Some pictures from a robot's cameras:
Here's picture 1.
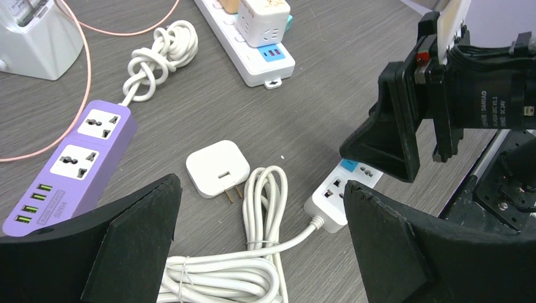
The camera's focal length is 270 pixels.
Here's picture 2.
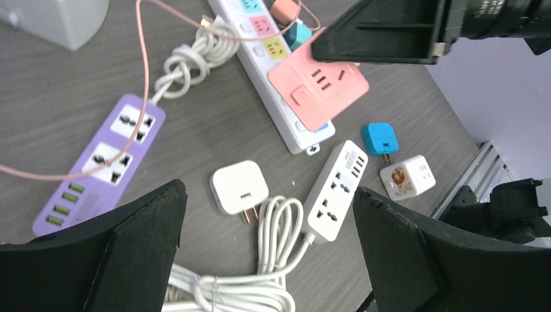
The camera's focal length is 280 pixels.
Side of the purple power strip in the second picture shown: left.
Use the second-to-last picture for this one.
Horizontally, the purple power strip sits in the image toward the left.
